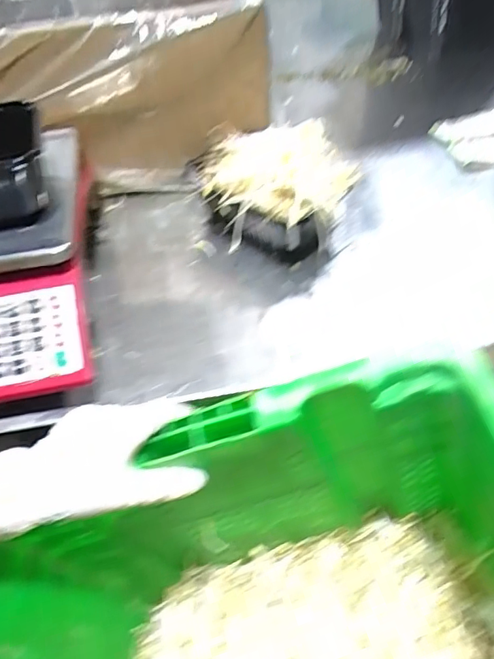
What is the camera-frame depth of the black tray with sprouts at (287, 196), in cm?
55.1
